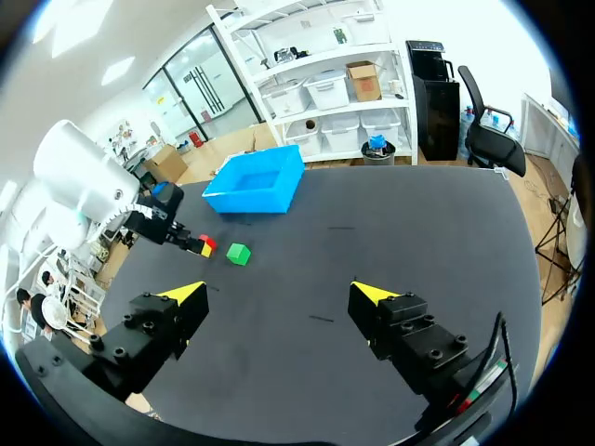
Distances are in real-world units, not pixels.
1. How far would I have to move to get from the point at (386, 216) to the point at (401, 318) in a straight line? Reply in plain English.
The 3D distance between the point at (386, 216) and the point at (401, 318) comes to 28.6 cm.
2. Of the point at (342, 79) and the point at (229, 379), which sits deeper in the scene? Reply in plain English.
For the point at (342, 79) versus the point at (229, 379), the deeper object is the point at (342, 79).
3. Depth check: which is nearer the camera, the point at (401, 318) or the point at (168, 217)? Reply in plain English.
In the depth comparison of the point at (401, 318) and the point at (168, 217), the closer one is the point at (401, 318).
